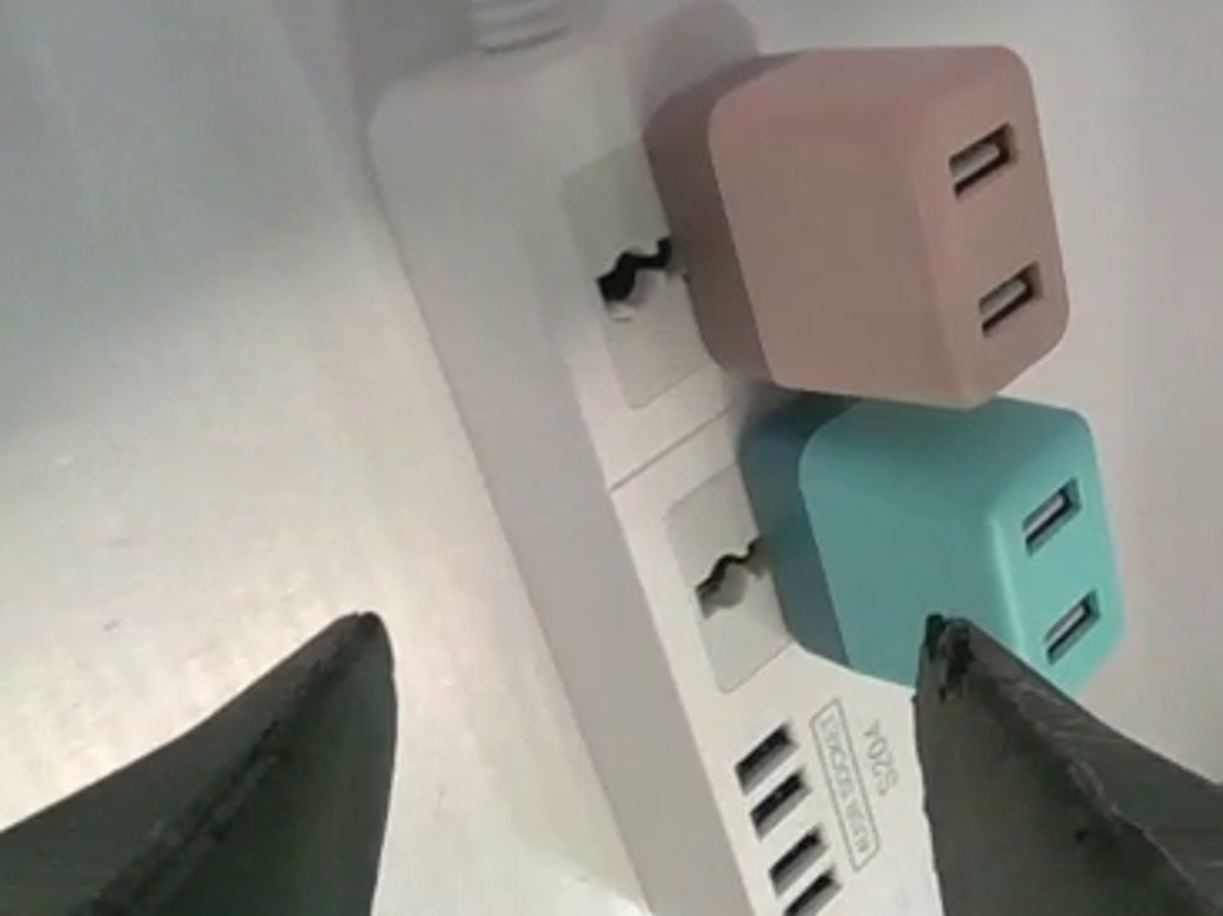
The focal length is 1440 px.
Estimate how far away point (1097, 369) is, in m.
0.33
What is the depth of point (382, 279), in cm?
20.2
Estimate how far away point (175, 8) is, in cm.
17.8
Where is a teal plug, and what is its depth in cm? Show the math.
Pixel: (930, 506)
Edges: (766, 544), (1111, 544)
Apparent span = 1111 - 766 = 345 px
Actual span ~ 4.9 cm
Distance = focal length * actual span / apparent span = 1440 * 4.9 / 345 = 20.5 cm
